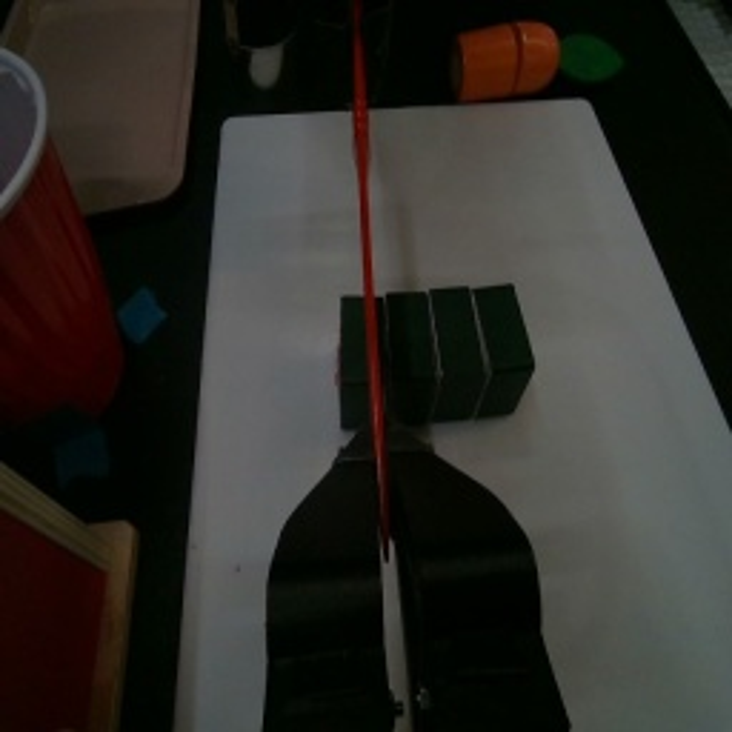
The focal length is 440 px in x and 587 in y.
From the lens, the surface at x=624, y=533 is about 19.0 cm away.
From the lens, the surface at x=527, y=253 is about 25.4 cm away.
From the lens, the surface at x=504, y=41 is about 28.3 cm away.
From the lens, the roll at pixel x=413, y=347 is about 18.1 cm away.
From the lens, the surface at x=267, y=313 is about 23.1 cm away.
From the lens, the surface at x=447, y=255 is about 25.3 cm away.
